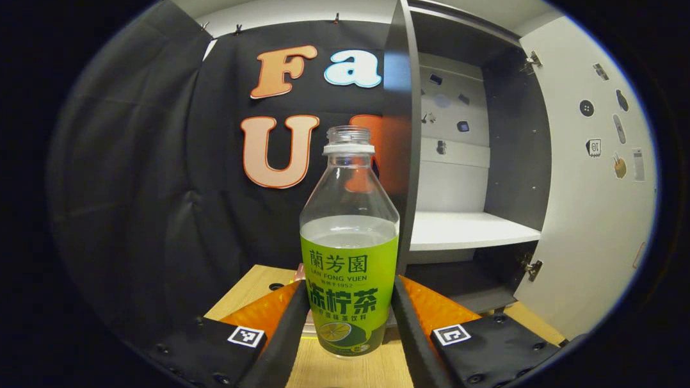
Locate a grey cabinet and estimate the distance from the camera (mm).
(484, 148), 555 mm
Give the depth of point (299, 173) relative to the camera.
approx. 748 mm
